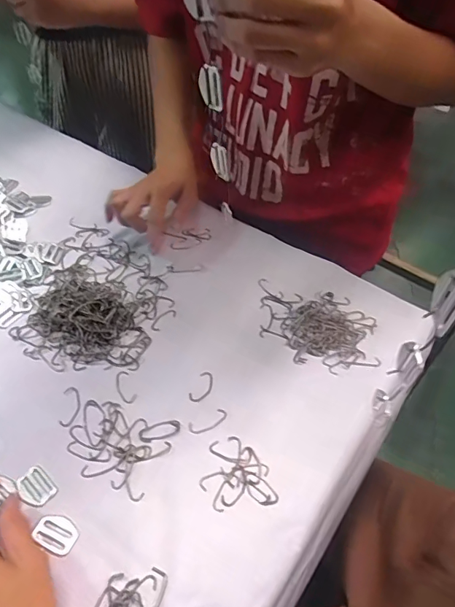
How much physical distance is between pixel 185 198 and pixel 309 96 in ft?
0.60

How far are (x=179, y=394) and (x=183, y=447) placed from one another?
0.05 m

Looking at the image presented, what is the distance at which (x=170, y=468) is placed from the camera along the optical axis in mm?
377

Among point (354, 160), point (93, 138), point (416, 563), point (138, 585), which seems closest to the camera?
point (138, 585)

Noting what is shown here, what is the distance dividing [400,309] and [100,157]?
1.622 ft

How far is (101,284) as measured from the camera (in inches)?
20.07

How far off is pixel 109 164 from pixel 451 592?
2.161ft

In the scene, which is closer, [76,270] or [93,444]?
[93,444]

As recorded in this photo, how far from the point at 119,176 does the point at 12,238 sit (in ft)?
0.57

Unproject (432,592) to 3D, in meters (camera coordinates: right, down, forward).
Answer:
(0.183, 0.258, 0.394)

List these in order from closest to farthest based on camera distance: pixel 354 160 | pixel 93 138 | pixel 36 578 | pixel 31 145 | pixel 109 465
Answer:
pixel 36 578, pixel 109 465, pixel 354 160, pixel 31 145, pixel 93 138

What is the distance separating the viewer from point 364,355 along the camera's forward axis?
45.8cm

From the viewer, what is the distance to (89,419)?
403mm

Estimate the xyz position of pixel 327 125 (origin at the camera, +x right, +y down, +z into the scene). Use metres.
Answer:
(0.113, -0.200, 0.497)

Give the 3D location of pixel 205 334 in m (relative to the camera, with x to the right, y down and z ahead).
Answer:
(-0.024, 0.033, 0.472)

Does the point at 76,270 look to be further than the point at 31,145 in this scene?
No

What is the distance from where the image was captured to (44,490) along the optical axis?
1.185ft

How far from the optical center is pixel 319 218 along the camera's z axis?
1.844 ft

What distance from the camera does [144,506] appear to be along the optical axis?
355 mm

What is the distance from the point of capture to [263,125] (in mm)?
513

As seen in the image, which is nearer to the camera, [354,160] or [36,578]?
[36,578]

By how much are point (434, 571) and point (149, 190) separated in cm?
49.3

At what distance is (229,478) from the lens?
37.2cm
